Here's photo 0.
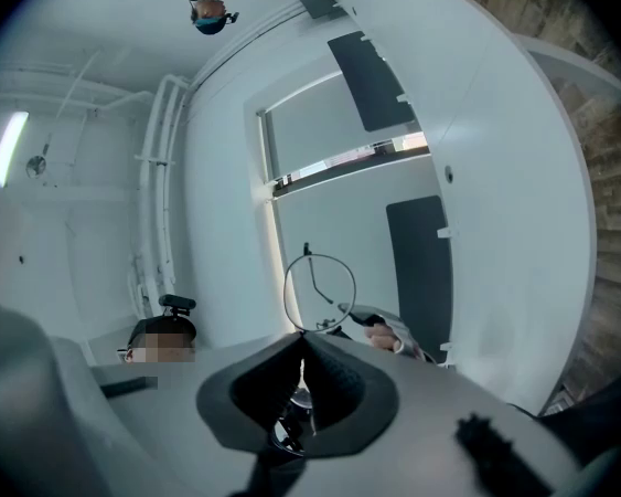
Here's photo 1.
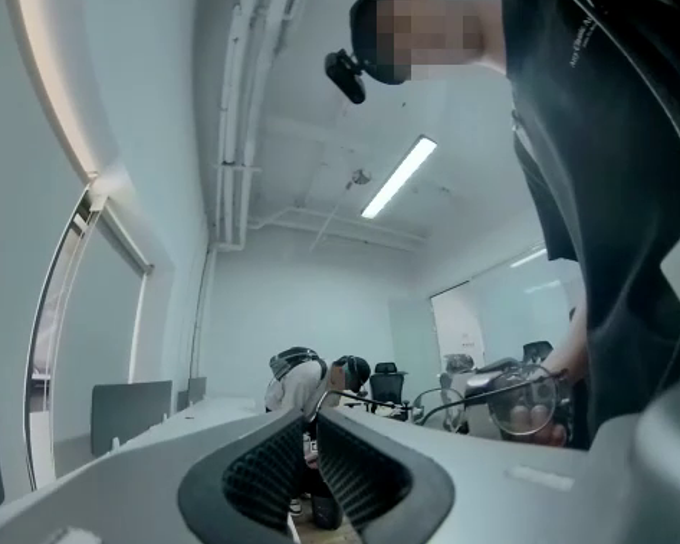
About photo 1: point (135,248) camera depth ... 0.92 metres
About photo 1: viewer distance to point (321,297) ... 2.99 metres
